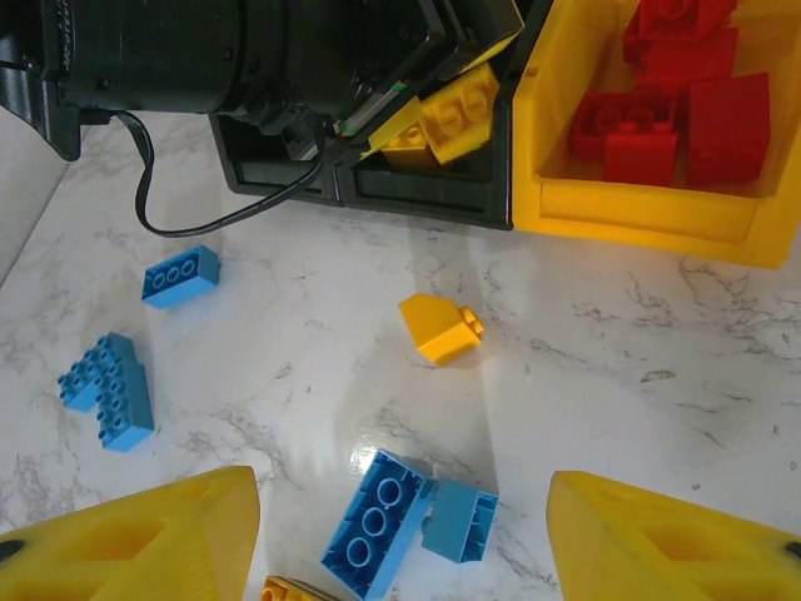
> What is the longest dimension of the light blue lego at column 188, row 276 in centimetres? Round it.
Around 7 centimetres
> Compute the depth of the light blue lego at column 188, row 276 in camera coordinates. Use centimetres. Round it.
Around 39 centimetres
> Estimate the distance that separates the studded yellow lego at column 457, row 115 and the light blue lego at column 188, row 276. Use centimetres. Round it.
Around 25 centimetres
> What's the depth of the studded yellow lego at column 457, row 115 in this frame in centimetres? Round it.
Around 25 centimetres
